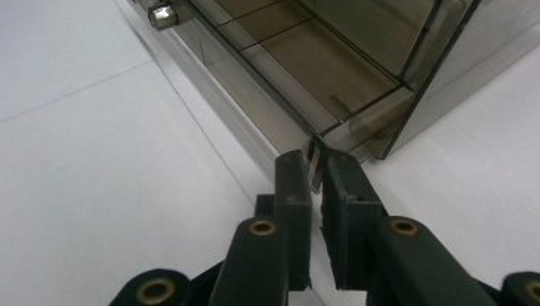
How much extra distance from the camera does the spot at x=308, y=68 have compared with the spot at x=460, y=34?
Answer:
around 7.4cm
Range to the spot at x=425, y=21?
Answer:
around 8.2cm
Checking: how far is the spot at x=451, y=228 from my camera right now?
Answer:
around 11.2cm
